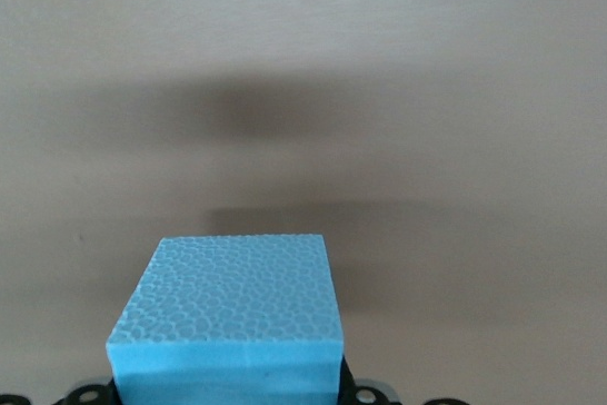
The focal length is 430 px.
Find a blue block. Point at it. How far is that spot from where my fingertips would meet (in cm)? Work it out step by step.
Where the fingertips would meet: at (241, 353), depth ≈ 16.4 cm
Blue block: at (226, 342), depth ≈ 11.2 cm
Ahead = object depth − fingertip depth = 11.2 − 16.4 = -5.2 cm
Right of the fingertips ≈ -0.1 cm
Down from the fingertips ≈ -2.3 cm
Distance = √(ahead² + right² + down²) = √((-5.2)² + (-0.1)² + (-2.3)²) = 5.7 cm
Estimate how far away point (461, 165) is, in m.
0.199
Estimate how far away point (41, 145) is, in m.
0.202
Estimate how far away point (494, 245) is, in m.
0.213
